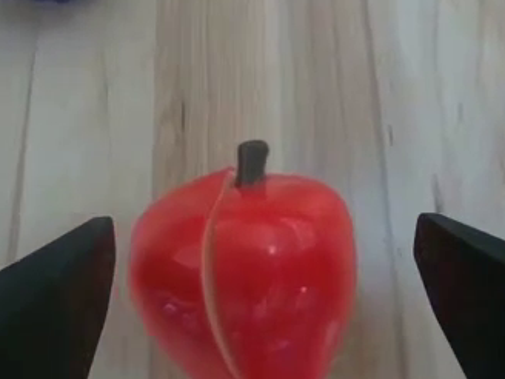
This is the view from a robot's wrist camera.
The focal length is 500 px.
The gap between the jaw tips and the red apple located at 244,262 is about 0.8 cm.
